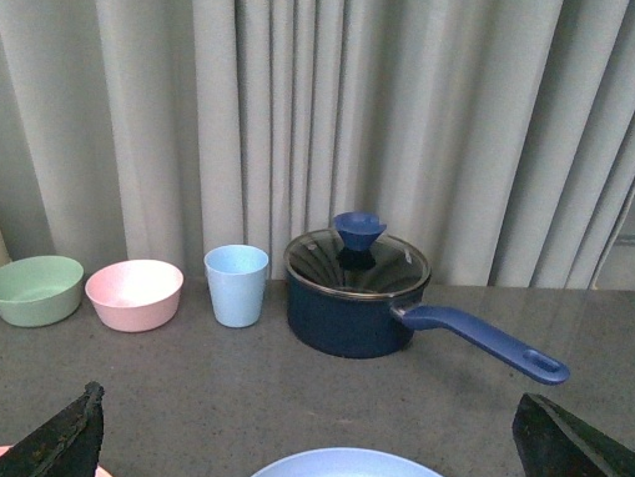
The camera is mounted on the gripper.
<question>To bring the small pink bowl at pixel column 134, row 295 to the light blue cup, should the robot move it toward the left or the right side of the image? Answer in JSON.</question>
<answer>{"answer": "right"}</answer>
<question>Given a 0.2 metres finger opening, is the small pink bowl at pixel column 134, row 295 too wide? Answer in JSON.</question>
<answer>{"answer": false}</answer>
